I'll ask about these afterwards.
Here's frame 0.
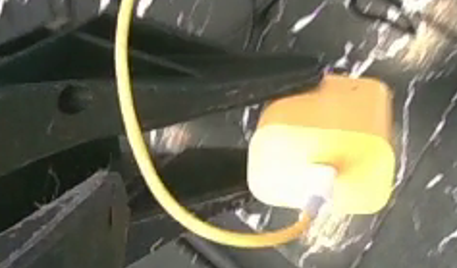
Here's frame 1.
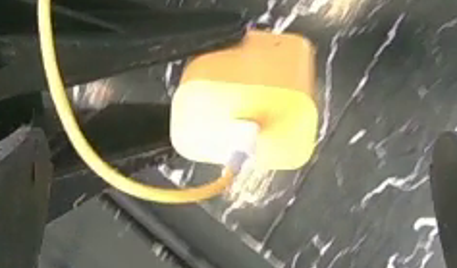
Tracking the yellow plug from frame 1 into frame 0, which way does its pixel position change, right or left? Right
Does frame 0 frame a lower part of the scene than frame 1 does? No
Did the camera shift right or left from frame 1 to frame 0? Left
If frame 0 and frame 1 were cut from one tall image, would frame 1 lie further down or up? Down
